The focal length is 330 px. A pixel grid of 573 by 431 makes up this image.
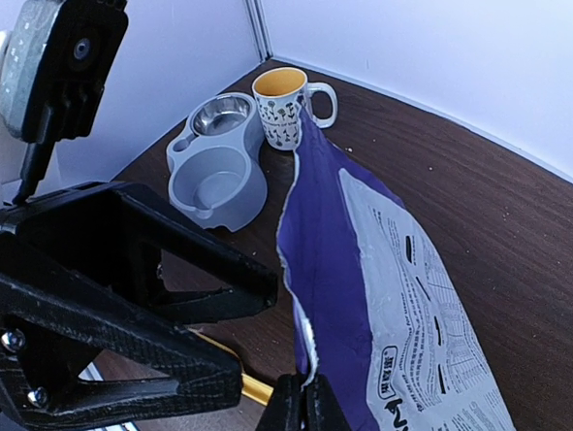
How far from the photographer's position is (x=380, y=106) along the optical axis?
59.8 cm

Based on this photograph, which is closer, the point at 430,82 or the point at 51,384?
the point at 51,384

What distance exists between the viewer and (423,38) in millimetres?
495

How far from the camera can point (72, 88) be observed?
0.092m

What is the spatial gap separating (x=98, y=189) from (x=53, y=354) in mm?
69

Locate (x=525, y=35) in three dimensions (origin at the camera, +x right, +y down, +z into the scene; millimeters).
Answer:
(361, -274, 354)

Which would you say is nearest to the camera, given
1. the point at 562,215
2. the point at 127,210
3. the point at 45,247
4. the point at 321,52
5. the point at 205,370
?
the point at 205,370

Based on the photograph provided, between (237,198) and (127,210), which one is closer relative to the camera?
(127,210)

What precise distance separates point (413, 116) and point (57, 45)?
1.965 feet

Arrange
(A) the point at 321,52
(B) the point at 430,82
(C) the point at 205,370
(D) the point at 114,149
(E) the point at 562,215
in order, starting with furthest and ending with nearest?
1. (A) the point at 321,52
2. (D) the point at 114,149
3. (B) the point at 430,82
4. (E) the point at 562,215
5. (C) the point at 205,370

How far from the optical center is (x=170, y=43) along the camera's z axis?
61.3 centimetres

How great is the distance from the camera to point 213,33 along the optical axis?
680 millimetres

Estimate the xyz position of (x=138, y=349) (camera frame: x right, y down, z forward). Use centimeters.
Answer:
(-3.6, 3.2, 6.9)

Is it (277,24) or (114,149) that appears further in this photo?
(277,24)

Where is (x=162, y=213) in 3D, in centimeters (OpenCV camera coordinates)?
(-4.9, -0.1, 12.5)

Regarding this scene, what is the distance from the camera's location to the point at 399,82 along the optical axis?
23.76 inches

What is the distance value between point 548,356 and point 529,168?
1.048ft

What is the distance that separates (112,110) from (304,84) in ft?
1.337

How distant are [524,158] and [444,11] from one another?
29.0 cm

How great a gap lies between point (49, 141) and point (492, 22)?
56.8cm

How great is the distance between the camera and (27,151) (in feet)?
0.298

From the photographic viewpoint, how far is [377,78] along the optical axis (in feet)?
2.089

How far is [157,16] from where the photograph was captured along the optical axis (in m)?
0.557
